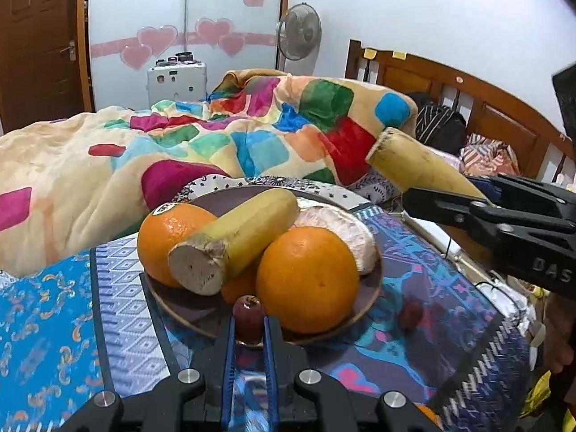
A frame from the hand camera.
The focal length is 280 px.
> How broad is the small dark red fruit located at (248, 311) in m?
0.013 metres.
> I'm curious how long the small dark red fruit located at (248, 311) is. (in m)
0.023 metres.
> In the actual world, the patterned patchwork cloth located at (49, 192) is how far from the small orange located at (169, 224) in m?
0.371 metres.
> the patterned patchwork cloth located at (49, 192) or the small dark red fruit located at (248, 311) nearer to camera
The small dark red fruit.
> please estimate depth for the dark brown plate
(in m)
0.178 metres.
